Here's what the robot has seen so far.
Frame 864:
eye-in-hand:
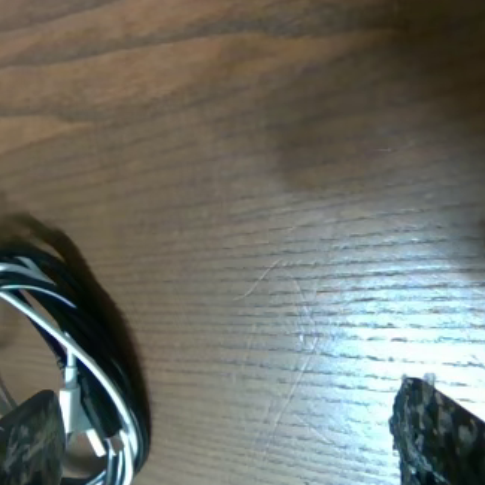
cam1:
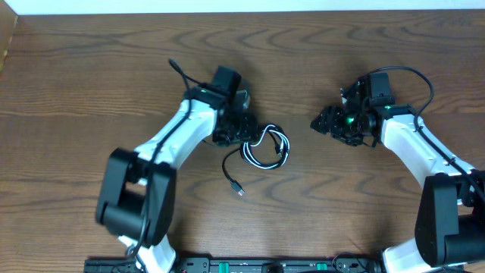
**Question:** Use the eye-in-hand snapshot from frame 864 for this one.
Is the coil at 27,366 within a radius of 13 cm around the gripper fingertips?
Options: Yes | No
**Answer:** No

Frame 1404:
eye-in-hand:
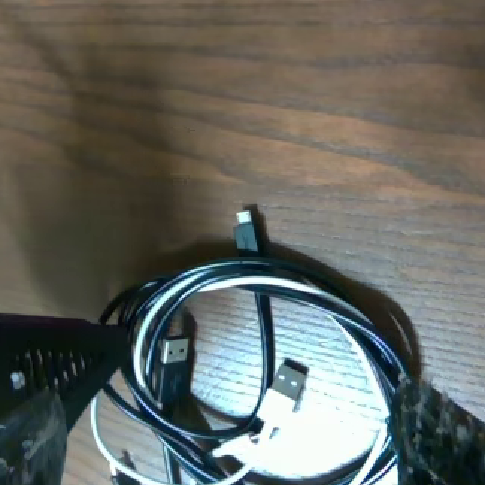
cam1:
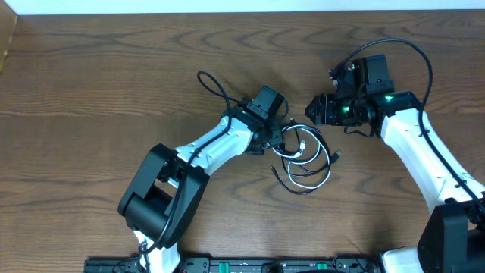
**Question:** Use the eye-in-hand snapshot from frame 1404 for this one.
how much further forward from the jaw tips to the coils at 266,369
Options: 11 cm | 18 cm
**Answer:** 11 cm

